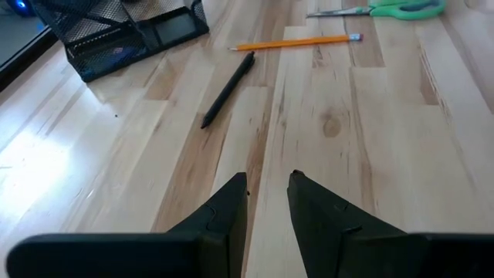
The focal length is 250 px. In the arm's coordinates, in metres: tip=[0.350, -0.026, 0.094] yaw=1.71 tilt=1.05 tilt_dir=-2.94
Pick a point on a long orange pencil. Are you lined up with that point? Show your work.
Long orange pencil: at (353, 37)
Spot straight below the gripper: (278, 253)
Gap right in the image ≈ 0.125 m
Gap up in the image ≈ 0.270 m
Image right, in the arm's axes = (cos(yaw), sin(yaw)) = (cos(1.71), sin(1.71)) = (-0.139, 0.990)
Image up, in the arm's axes = (-sin(yaw), cos(yaw)) = (-0.990, -0.139)
Move = gap right × image right + gap up × image up = 0.125 × (-0.139, 0.990) + 0.270 × (-0.990, -0.139) = (-0.285, 0.086) m
Target = tip + move = (0.350, -0.026) + (-0.285, 0.086) = (0.065, 0.060) m
Length of the move = √((-0.285)² + 0.086²) = 0.298 m
Lined up (within 0.02 m)? 0.298 ≥ 0.02, so no
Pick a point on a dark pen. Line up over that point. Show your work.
Dark pen: at (248, 62)
Spot straight below the gripper: (278, 253)
Gap right in the image ≈ -0.022 m
Gap up in the image ≈ 0.235 m
Image right, in the arm's axes = (cos(yaw), sin(yaw)) = (cos(1.71), sin(1.71)) = (-0.139, 0.990)
Image up, in the arm's axes = (-sin(yaw), cos(yaw)) = (-0.990, -0.139)
Move = gap right × image right + gap up × image up = -0.022 × (-0.139, 0.990) + 0.235 × (-0.990, -0.139) = (-0.230, -0.054) m
Target = tip + move = (0.350, -0.026) + (-0.230, -0.054) = (0.120, -0.080) m
Length of the move = √((-0.230)² + (-0.054)²) = 0.236 m
Lined up to begin with (within 0.02 m)? 0.236 ≥ 0.02, so no
